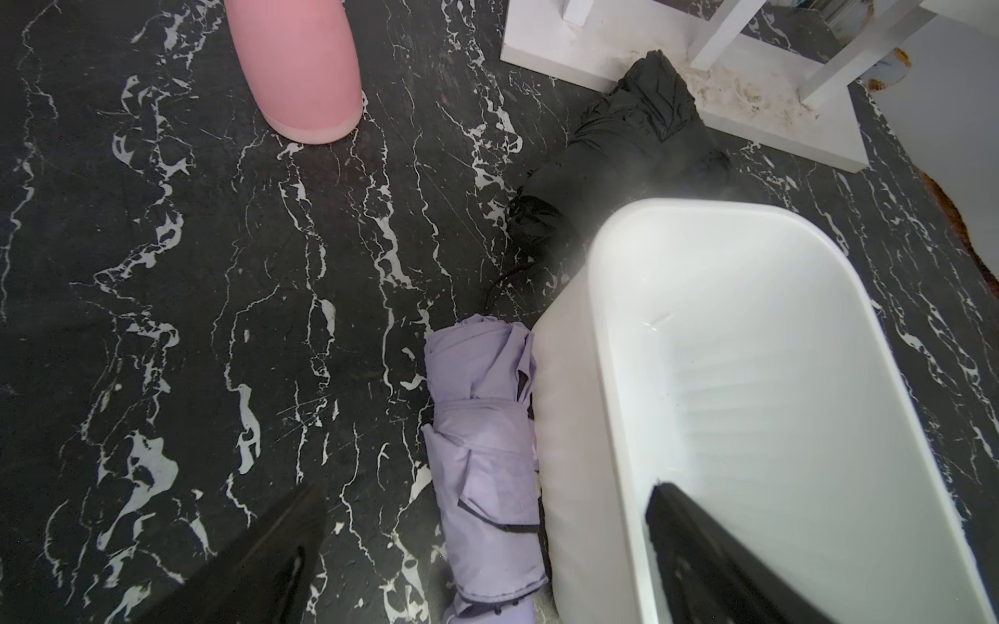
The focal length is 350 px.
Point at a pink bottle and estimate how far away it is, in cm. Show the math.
Position in the image: (293, 40)
Opposite edges: (246, 79), (355, 51)
Apparent size = √((355 - 246)² + (79 - 51)²) = 113 px
Physical size ≈ 7.8 cm
Depth = focal length · physical size / apparent size = 350 · 7.8 / 113 = 24.2 cm
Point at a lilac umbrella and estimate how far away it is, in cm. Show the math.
Position in the image: (480, 436)
Opposite edges: (432, 472), (535, 466)
Apparent size = √((535 - 432)² + (472 - 466)²) = 103 px
Physical size ≈ 6.2 cm
Depth = focal length · physical size / apparent size = 350 · 6.2 / 103 = 21.1 cm
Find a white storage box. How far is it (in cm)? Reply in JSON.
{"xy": [719, 380], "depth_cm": 25.7}
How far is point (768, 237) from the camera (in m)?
0.202
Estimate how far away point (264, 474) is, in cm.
21.7
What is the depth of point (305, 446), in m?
0.226
